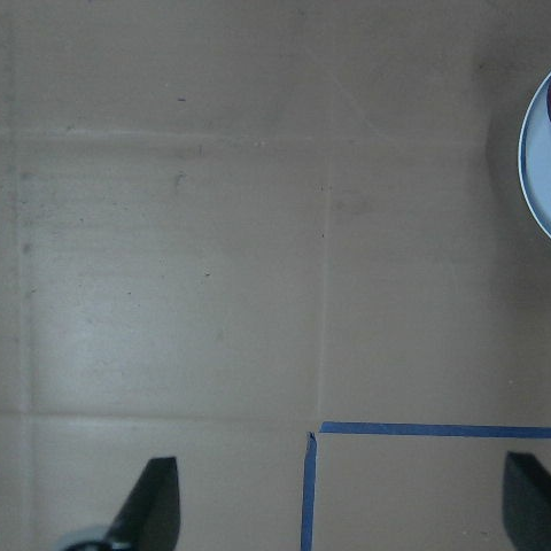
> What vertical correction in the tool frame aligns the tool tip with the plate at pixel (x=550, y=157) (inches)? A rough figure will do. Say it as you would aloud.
Up by five inches
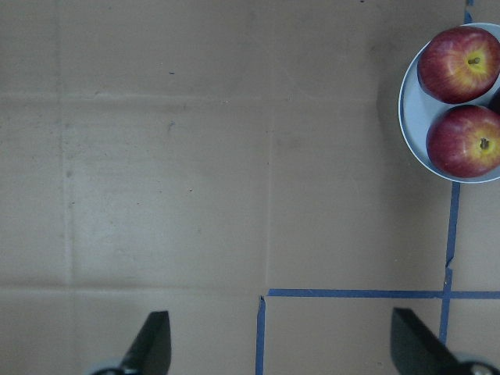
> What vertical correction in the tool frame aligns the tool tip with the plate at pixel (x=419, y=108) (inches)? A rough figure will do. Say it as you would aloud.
Up by five inches
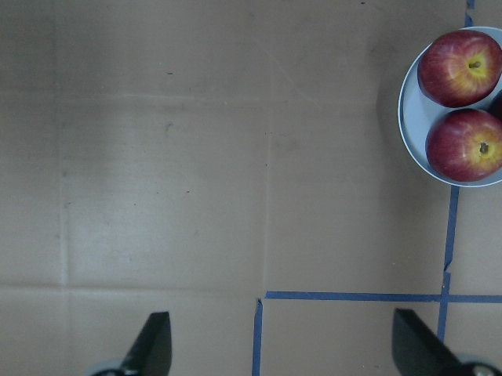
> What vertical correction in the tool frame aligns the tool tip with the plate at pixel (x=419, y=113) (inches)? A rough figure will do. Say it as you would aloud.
Up by five inches
